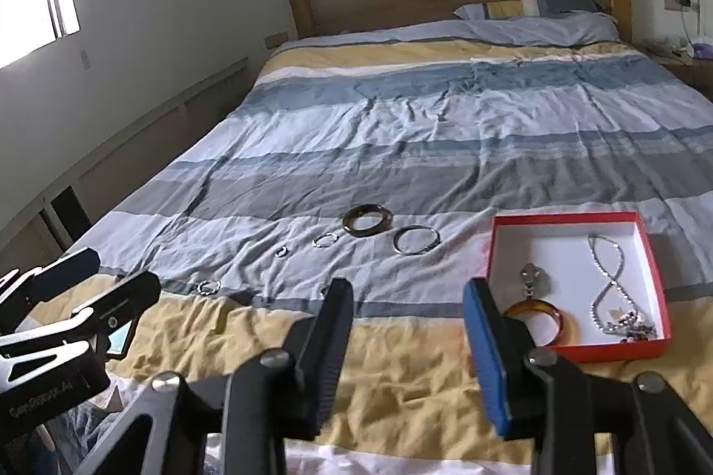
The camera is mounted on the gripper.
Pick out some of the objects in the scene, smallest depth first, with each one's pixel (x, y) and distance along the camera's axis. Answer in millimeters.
- silver necklace: [633, 325], 337 mm
- amber bangle: [532, 305], 401 mm
- red and white box: [569, 279], 425 mm

